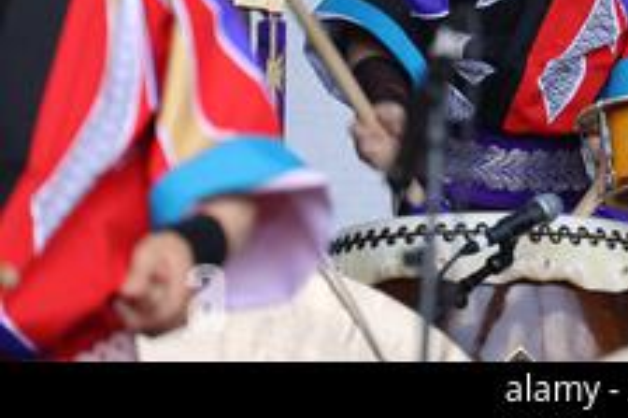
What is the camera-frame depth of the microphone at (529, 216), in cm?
691.4
